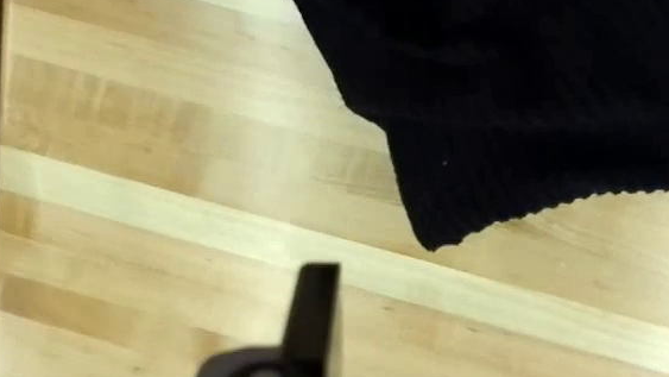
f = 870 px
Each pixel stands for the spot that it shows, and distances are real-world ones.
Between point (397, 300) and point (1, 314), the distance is 24.0 cm.
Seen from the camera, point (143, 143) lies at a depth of 47.5 cm.
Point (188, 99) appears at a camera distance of 45.9 cm.
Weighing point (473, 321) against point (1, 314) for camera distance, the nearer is point (473, 321).
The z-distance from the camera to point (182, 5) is 44.3 cm.
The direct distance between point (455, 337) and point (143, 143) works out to 19.7 cm.
